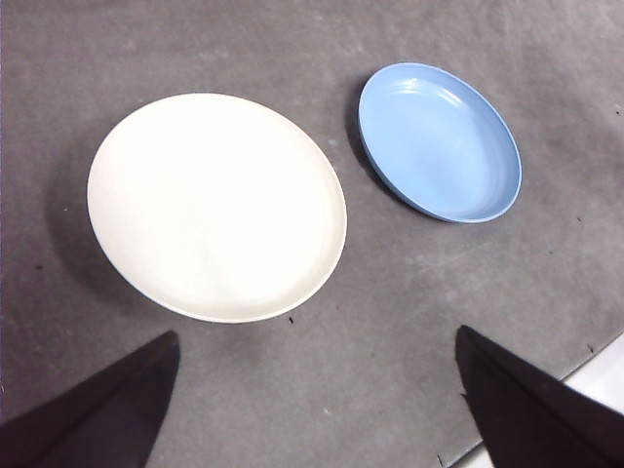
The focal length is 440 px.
> For a straight-on approach to the pale strip, what lateral and vertical repositioning does the gripper need first (centimeters)? Answer in JSON. Count right and up as positive.
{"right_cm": 26.3, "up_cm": -21.5}
> What forward distance along the gripper's axis separates the fingertips from the blue plate at (440, 141) (centimeters)? Answer in JSON.
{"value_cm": 40.5}
> How far are the pincers' tips from the white plate at (215, 205) (centimeters)? Answer in JSON.
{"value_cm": 26.9}
> Work out how far the pale strip is from the camera's viewpoint. [centimeters] Answer in JSON.
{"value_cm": 44.1}
> how far left-right is the blue plate at (440, 141) relative to the hand
[centimeters] Answer in JSON. Positive means right.
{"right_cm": 13.6}
